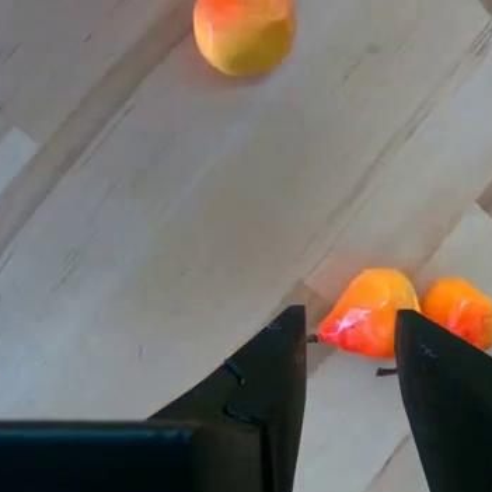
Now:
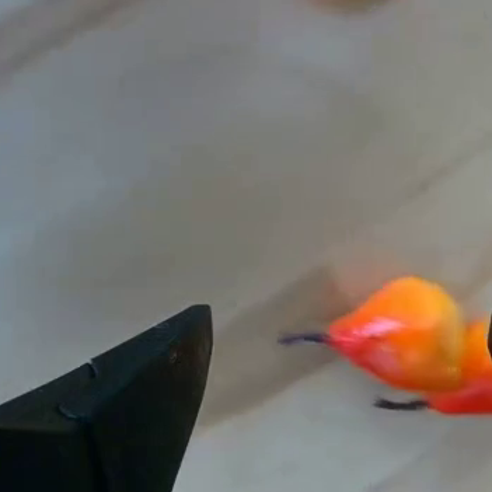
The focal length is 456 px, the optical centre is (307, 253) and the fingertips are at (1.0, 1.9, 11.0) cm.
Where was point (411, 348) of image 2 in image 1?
[380, 326]
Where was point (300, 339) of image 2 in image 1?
[307, 342]
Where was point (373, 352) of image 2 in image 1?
[354, 338]
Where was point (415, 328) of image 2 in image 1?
[378, 310]
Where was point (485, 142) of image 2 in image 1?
[396, 140]
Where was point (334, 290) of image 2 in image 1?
[316, 295]
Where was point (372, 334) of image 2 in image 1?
[349, 324]
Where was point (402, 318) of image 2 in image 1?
[367, 305]
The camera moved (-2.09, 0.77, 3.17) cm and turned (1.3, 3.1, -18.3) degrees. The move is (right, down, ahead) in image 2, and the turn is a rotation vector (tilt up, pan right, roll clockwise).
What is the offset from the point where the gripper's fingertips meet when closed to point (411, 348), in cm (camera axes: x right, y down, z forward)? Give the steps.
Same point in image 1: (380, 326)
Lens distortion: small
Corrected for the turn = (380, 326) rotated by (-1.3, -3.1, 18.3) degrees = (327, 351)
Shift in x = 327 - 411 = -84 px
Pixels from centre = 327 - 307 = 20 px
Depth = (focal length * move right - pixels from centre * move ahead) / shift = (456 * (-2.09) - 20 * 3.17) / (-84) = (-953.04 - 63.4) / (-84) = -1016.44 / (-84) = 12.1 cm
Right of the camera = (x - centre x) * depth / focal length = (411 - 307) * 12.1 / 456 = 2.8 cm
Down from the camera = (y - centre y) * depth / focal length = (348 - 253) * 12.1 / 456 = 2.5 cm
Offset = (right, down, depth) - fingertips = (2.8, 2.5, 12.1) - (1.0, 1.9, 11.0) = (1.8, 0.6, 1.1) cm
Between the fingers? maybe
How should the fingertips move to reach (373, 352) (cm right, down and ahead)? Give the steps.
Same point in image 1: (354, 338)
Lens distortion: small
Corrected for the turn = (354, 338) rotated by (-1.3, -3.1, 18.3) degrees = (299, 355)
Shift in x = 299 - 373 = -74 px
Pixels from centre = 299 - 307 = -8 px
Depth = (focal length * move right - pixels from centre * move ahead) / shift = (456 * (-2.09) - (-8) * 3.17) / (-74) = (-953.04 - (-25.36)) / (-74) = -927.68 / (-74) = 12.5 cm
Right of the camera = (x - centre x) * depth / focal length = (373 - 307) * 12.5 / 456 = 1.8 cm
Down from the camera = (y - centre y) * depth / focal length = (352 - 253) * 12.5 / 456 = 2.7 cm
Offset = (right, down, depth) - fingertips = (1.8, 2.7, 12.5) - (1.0, 1.9, 11.0) = (0.8, 0.8, 1.5) cm
Between the fingers? maybe
